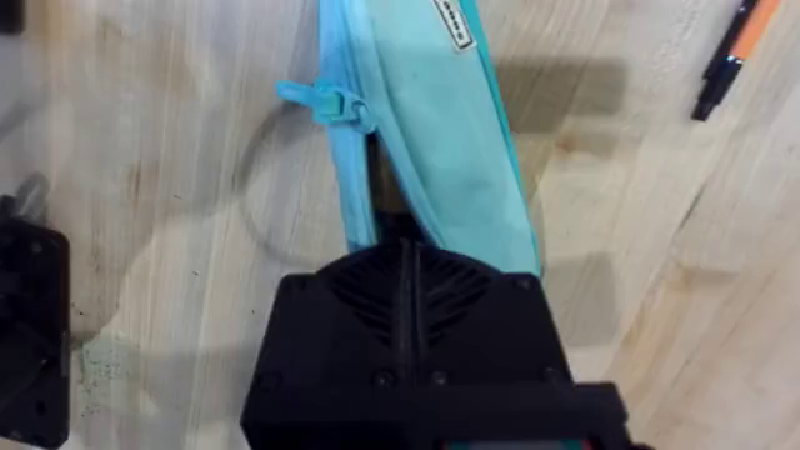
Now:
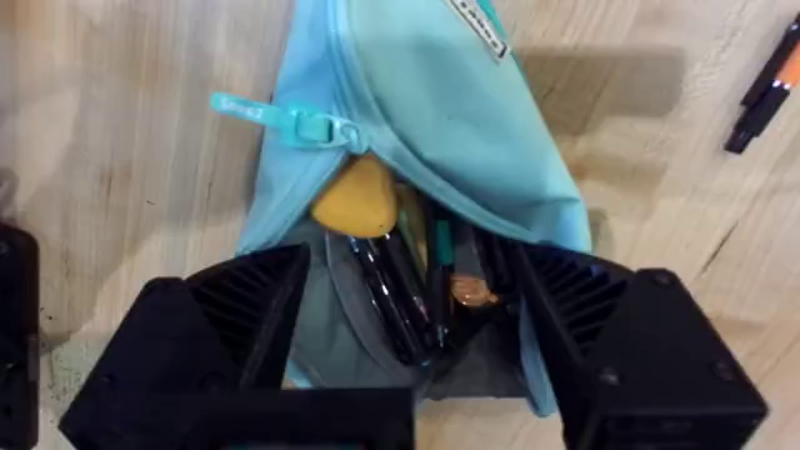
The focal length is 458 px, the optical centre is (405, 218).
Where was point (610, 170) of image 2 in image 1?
[594, 142]
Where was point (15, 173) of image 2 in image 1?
[46, 176]
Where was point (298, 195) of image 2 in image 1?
moved
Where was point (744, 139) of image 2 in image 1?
[707, 108]
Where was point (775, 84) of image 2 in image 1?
[730, 59]
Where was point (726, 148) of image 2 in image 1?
[693, 116]
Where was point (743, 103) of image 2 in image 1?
[704, 76]
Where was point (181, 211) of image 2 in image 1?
[206, 203]
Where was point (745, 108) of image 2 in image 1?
[706, 80]
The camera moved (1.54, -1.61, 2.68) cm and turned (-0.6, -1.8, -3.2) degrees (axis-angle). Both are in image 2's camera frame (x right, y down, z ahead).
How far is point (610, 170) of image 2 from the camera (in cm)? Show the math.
Match in image 1: (594, 142)
Lens distortion: small
Corrected for the turn = (594, 142) rotated by (0.6, 1.8, 3.2) degrees = (616, 147)
Shift in y = 147 - 170 = -23 px
Pixels from centre = 147 - 218 = -71 px
Depth = (focal length * move down - pixels from centre * move ahead) / shift = (458 * (-1.61) - (-71) * 2.68) / (-23) = (-737.38 - (-190.28)) / (-23) = -547.1 / (-23) = 23.8 cm
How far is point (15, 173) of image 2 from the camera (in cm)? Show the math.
Match in image 1: (46, 176)
Lens distortion: small
Corrected for the turn = (46, 176) rotated by (0.6, 1.8, 3.2) degrees = (71, 153)
Shift in x = 71 - 15 = 56 px
Pixels from centre = 71 - 405 = -334 px
Depth = (focal length * move right - pixels from centre * move ahead) / shift = (458 * 1.54 - (-334) * 2.68) / 56 = (705.32 - (-895.12)) / 56 = 1600.44 / 56 = 28.6 cm
